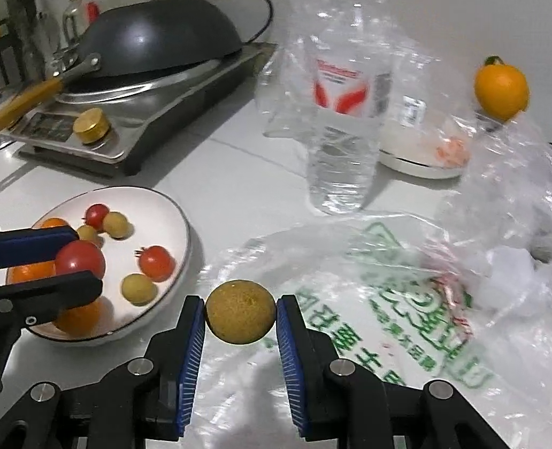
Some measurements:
Operator: What's the range from the camera to the surface at [469, 289]?
Robot: About 220 millimetres
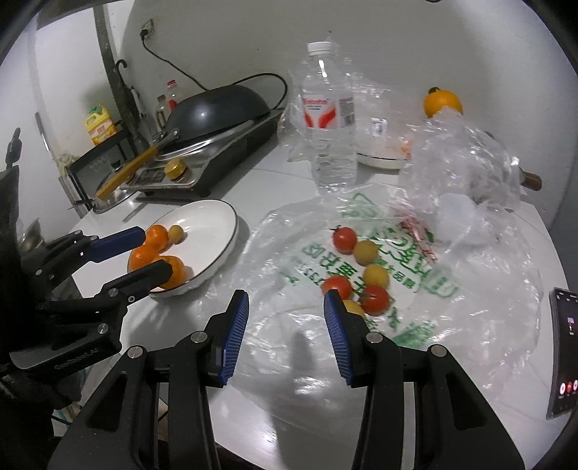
Operator: What's the range from the camera to the flattened printed plastic bag at pixel [415, 289]?
Robot: About 192 millimetres
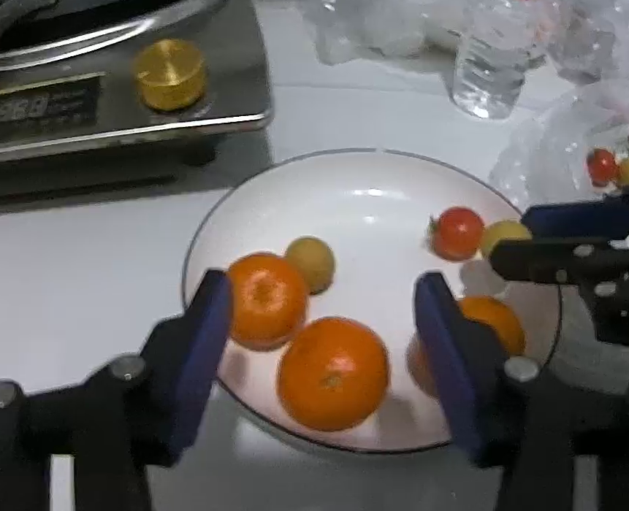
Operator: What's the range from the camera to the surface at [17, 185]?
Robot: About 272 millimetres
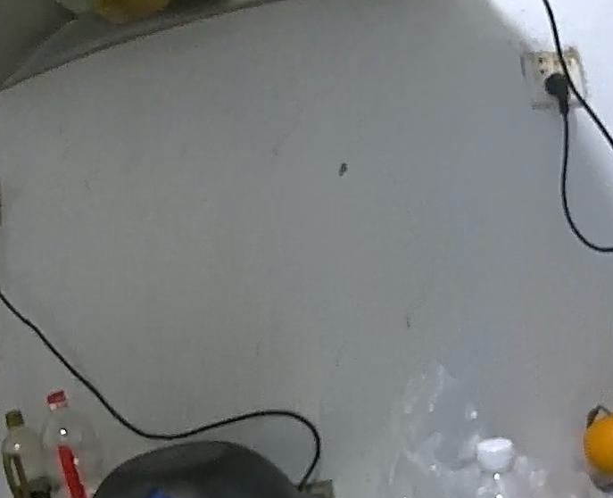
Operator: What's the range from the camera to the surface at [428, 87]?
Robot: About 777 millimetres
